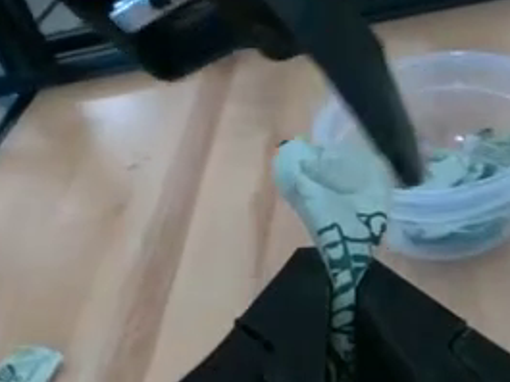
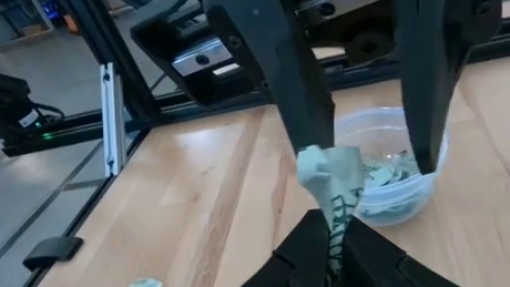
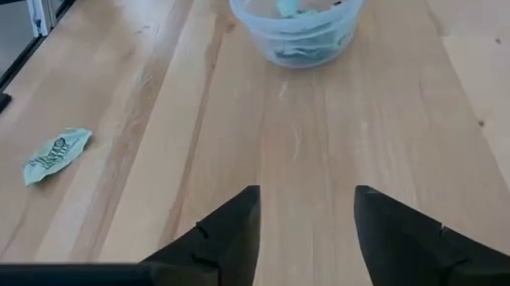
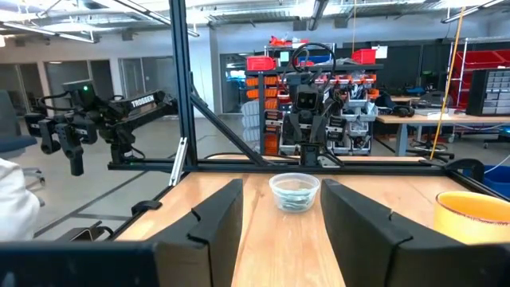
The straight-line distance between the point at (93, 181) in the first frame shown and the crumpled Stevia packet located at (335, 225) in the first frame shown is 32.5 centimeters.
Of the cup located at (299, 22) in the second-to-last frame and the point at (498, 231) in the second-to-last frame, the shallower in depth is the point at (498, 231) in the second-to-last frame.
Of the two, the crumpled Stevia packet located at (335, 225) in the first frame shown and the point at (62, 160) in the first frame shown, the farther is the point at (62, 160) in the first frame shown.
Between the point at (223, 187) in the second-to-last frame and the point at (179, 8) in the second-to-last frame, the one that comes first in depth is the point at (223, 187) in the second-to-last frame.
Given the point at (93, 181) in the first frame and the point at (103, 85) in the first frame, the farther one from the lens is the point at (103, 85) in the first frame.
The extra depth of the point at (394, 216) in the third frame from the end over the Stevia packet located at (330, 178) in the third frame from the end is 15.5 centimeters.
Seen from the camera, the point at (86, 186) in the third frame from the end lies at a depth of 234.7 centimeters.
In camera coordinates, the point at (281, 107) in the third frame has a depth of 23.6 centimeters.
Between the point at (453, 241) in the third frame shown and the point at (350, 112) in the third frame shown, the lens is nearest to the point at (453, 241) in the third frame shown.
